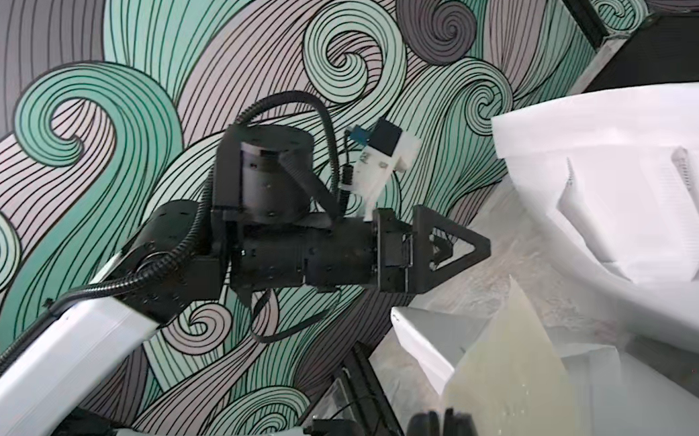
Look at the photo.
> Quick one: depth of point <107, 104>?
Relative to the camera, point <107, 104> sits at a depth of 0.664 metres.
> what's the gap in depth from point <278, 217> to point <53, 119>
Along the optical axis, point <53, 119> is offset behind point <278, 217> by 0.285 metres.
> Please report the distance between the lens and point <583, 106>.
The distance from the camera to point <583, 106> comes out to 0.334 metres.
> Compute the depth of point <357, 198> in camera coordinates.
Along the camera's viewing axis, point <357, 198> is 0.428 metres out.
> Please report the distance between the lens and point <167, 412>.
Seen from the camera, point <167, 412> lies at a depth of 0.785 metres.
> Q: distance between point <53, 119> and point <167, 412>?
Point <53, 119> and point <167, 412> sit about 0.429 metres from each other.
